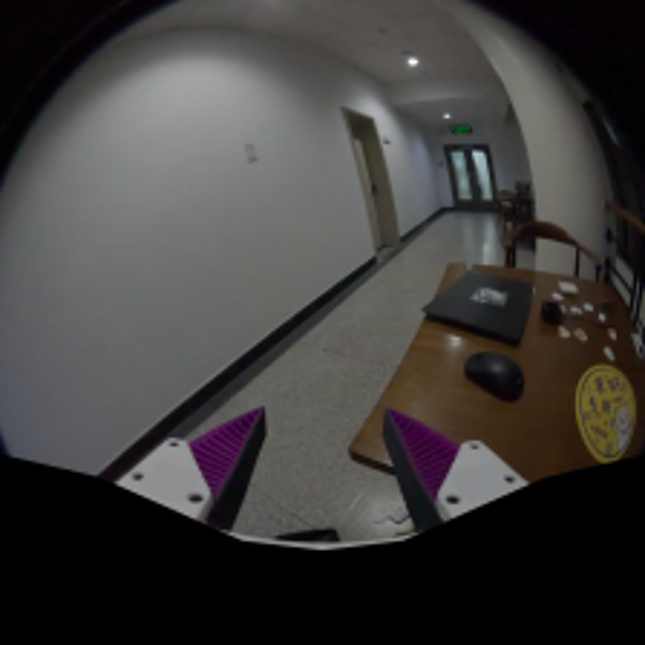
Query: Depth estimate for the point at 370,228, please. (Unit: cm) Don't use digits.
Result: two hundred ninety-three centimetres
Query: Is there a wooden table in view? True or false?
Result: true
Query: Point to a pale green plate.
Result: can't see any pale green plate
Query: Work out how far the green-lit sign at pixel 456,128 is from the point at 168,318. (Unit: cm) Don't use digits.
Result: seven hundred forty-one centimetres
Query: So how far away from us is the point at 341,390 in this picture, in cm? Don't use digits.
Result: one hundred forty-five centimetres
